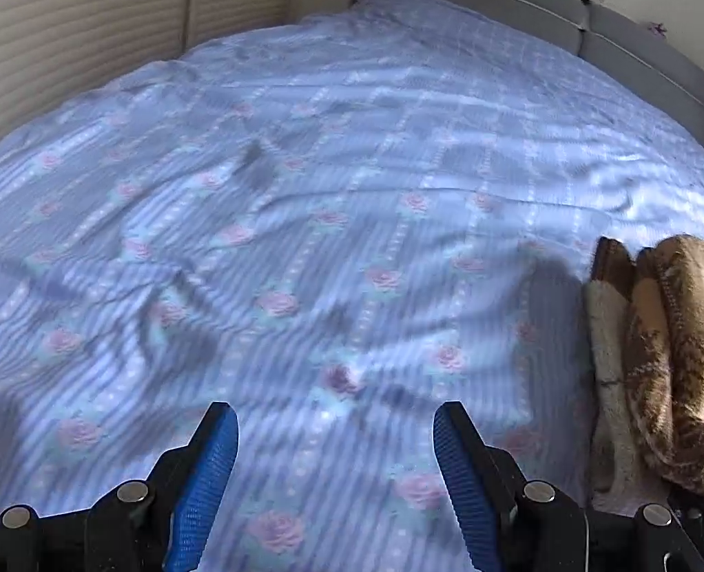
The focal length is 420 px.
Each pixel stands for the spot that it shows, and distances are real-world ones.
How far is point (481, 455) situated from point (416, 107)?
18.97 inches

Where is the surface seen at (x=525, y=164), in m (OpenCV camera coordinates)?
(0.202, -0.143, 0.452)

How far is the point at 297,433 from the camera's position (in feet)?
0.60

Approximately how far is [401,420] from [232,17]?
1813 mm

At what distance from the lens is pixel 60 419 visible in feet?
0.51

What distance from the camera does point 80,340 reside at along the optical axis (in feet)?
0.64

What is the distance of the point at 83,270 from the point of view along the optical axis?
22.5 centimetres

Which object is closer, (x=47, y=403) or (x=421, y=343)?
(x=47, y=403)

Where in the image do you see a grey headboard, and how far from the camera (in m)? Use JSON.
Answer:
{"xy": [546, 7], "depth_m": 1.367}

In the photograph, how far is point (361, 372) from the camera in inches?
8.40

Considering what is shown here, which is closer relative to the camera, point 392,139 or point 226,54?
point 392,139

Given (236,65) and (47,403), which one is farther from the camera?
(236,65)

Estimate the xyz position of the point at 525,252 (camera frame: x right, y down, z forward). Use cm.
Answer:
(13.8, -2.8, 31.7)

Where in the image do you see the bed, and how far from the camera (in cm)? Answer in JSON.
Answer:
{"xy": [271, 248], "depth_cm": 27.0}

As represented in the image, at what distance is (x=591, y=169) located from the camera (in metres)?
0.51

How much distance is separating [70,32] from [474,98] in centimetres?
98.7

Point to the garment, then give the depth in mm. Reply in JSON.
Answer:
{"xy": [677, 358], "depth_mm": 201}

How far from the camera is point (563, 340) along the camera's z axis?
0.26 m

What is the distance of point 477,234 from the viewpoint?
1.045 ft

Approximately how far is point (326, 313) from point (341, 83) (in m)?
0.38
